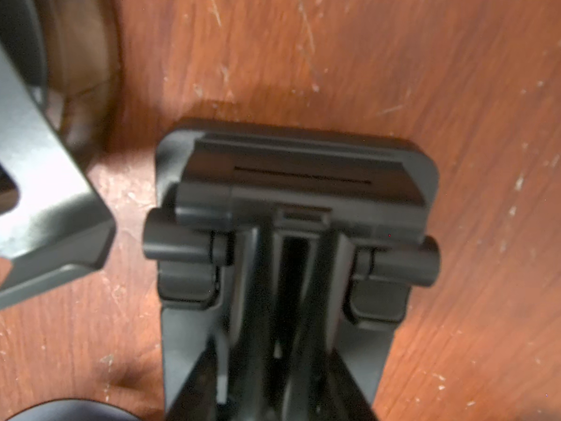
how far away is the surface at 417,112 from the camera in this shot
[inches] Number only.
3.1

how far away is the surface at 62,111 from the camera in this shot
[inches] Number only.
2.7

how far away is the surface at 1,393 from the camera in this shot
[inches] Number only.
4.9

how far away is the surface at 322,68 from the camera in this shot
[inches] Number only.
2.9

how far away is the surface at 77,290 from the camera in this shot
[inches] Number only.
4.0

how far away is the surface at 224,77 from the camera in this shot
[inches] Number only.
2.9

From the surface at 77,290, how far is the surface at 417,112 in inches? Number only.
4.5

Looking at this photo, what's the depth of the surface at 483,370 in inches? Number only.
4.8

